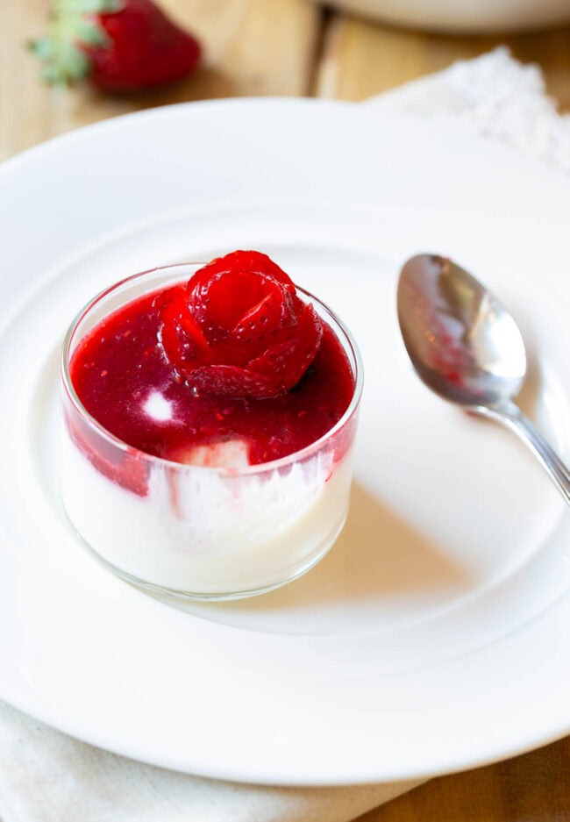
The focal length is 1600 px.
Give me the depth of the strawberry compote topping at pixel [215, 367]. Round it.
approx. 0.43 m

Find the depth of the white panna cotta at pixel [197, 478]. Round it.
approx. 0.42 m

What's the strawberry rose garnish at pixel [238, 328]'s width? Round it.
approx. 0.04 m

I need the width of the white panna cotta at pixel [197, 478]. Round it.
approx. 0.09 m

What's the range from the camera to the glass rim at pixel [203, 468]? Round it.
approx. 0.42 m

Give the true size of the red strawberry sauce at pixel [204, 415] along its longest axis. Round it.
approx. 0.08 m

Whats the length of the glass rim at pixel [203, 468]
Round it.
approx. 0.08 m

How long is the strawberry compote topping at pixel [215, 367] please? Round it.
approx. 0.07 m

